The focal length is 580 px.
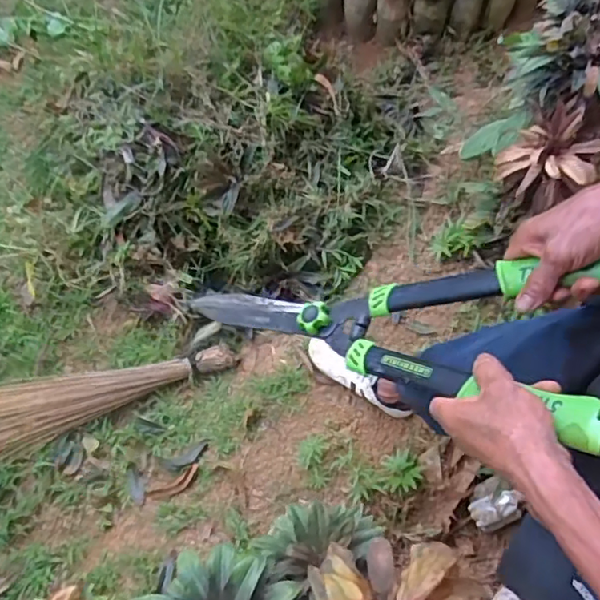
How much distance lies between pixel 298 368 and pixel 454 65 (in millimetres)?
967

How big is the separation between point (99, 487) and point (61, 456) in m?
0.115

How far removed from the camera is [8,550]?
1192 mm

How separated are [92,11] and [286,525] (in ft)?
5.502

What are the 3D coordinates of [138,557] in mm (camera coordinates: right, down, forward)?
(-325, 521, 1149)

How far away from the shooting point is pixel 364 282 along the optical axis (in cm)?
134.3

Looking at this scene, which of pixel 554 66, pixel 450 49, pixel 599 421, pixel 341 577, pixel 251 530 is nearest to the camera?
pixel 599 421

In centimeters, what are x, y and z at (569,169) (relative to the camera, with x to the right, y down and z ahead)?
(43.2, -20.7, 92.6)

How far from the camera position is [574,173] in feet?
3.049

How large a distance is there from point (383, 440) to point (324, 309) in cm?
66.5

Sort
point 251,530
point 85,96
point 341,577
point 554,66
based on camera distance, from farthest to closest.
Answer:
point 85,96
point 251,530
point 554,66
point 341,577

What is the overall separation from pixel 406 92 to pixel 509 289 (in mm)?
1170

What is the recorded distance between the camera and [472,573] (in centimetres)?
125.7

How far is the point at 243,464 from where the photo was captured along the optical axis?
3.964ft

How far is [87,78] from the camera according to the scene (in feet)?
4.760

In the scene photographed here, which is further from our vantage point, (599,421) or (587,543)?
(599,421)

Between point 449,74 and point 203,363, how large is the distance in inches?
40.79

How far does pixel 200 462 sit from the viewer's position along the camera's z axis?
3.970 ft

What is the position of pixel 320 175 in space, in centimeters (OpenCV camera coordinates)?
(4.9, -28.2, 133.9)

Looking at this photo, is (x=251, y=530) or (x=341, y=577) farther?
(x=251, y=530)

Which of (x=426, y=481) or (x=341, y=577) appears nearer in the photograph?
(x=341, y=577)

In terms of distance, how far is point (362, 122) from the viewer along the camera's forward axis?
1.437 m

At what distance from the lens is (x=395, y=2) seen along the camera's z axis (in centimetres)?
164.1
